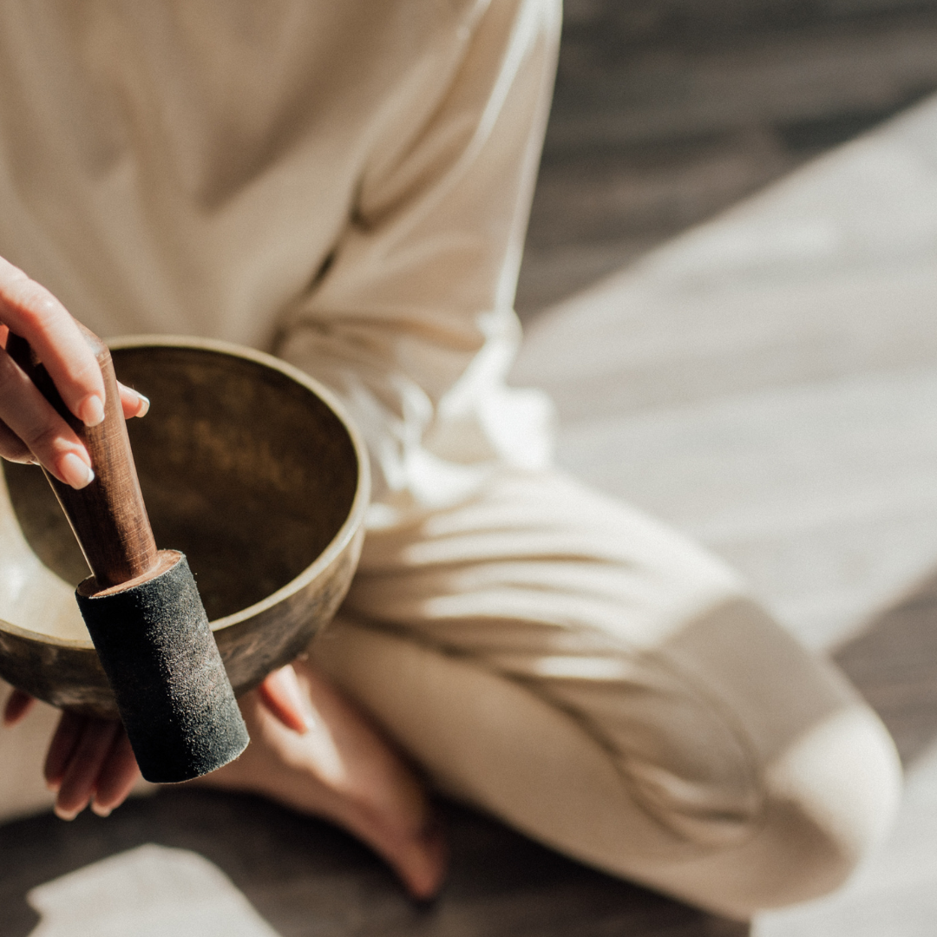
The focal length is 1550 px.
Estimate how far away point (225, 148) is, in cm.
88.1
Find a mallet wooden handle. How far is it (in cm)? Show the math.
Pixel: (112, 484)
Edge pixels: (83, 329), (130, 578)
Apparent size = √((130 - 83)² + (578 - 329)²) = 253 px
True size ≈ 10.2 cm
Distance from the camera = focal length × true size / apparent size = 1550 × 10.2 / 253 = 62.5 cm
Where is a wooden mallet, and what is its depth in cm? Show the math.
Pixel: (141, 602)
Edge pixels: (18, 337), (198, 775)
Apparent size = √((198 - 18)² + (775 - 337)²) = 474 px
True size ≈ 19.1 cm
Distance from the camera = focal length × true size / apparent size = 1550 × 19.1 / 474 = 62.5 cm
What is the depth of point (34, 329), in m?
0.58
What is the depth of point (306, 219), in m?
0.90
